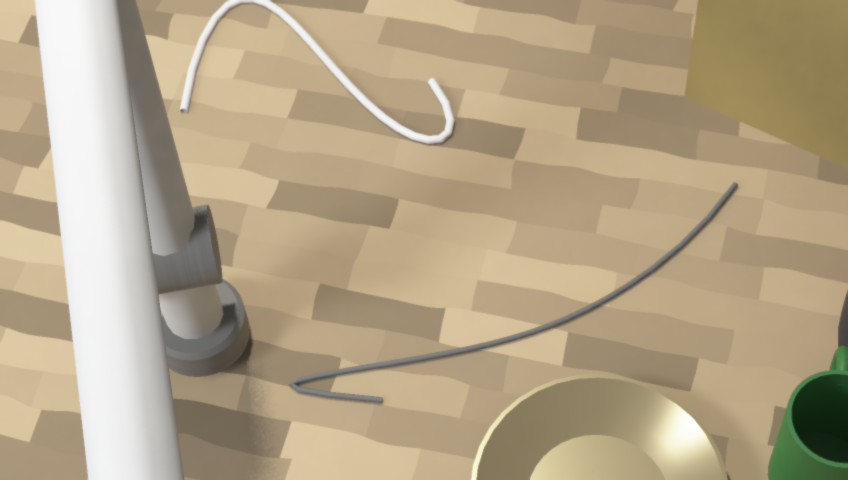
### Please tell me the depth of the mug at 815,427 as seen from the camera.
1.15 meters

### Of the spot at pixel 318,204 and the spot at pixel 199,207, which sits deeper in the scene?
the spot at pixel 318,204

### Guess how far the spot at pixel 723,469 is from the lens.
1.12 meters

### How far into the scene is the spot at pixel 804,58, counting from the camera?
1.20 meters

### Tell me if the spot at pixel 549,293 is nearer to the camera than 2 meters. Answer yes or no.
yes

